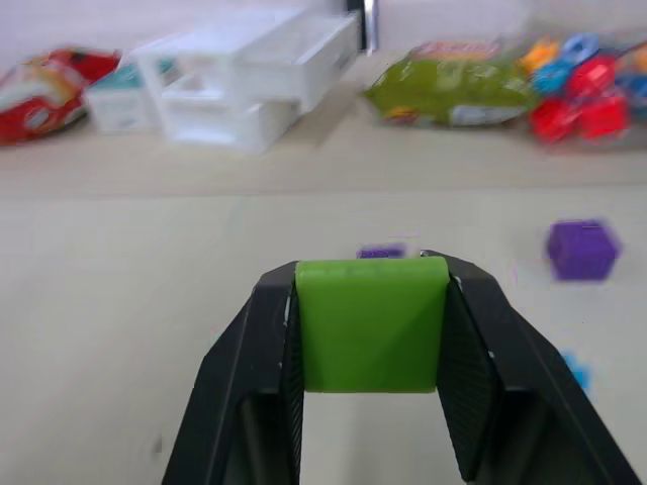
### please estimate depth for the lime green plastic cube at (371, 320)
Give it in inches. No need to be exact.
About 3 inches from the camera.

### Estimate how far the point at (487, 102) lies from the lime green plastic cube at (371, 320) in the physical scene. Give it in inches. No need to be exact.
About 14 inches.

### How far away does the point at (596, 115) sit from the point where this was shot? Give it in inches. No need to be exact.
Around 13 inches.

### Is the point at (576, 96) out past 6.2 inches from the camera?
yes

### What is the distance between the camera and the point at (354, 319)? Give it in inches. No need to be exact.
Approximately 3 inches.

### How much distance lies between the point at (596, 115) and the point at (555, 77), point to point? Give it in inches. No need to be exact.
Straight line: 2 inches.

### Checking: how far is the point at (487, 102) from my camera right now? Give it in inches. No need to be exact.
Depth: 15 inches.

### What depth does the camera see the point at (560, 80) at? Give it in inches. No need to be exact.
Its depth is about 14 inches.

